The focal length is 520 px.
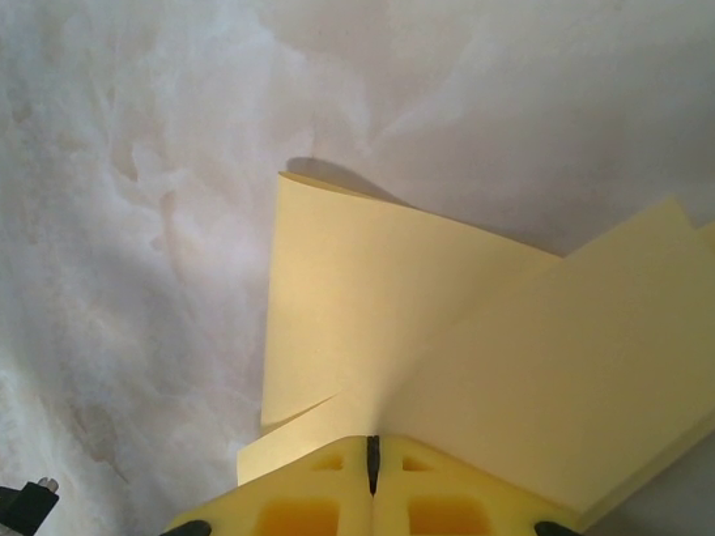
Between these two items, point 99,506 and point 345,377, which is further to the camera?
point 99,506

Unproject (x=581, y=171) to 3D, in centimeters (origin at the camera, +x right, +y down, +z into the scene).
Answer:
(2.8, -1.2, 6.3)

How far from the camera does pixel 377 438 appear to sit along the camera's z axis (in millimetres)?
88

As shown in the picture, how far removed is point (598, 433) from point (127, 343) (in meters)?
0.138

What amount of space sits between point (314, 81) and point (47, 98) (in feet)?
0.389

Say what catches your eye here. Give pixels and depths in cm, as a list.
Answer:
- paper (477,331): 7.7 cm

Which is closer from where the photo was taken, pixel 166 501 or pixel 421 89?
pixel 421 89

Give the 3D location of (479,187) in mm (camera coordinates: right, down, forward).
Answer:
(17, -11, 72)

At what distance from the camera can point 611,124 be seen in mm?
60

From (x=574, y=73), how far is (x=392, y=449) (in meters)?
0.061

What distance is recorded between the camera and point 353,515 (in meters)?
0.065

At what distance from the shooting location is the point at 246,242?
0.110 m

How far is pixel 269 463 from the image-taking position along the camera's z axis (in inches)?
4.64

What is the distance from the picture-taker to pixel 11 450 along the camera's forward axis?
285 millimetres

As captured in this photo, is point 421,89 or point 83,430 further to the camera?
point 83,430

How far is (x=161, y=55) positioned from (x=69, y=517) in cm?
21.8

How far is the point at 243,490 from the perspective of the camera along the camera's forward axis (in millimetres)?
72

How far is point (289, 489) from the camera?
0.072 meters
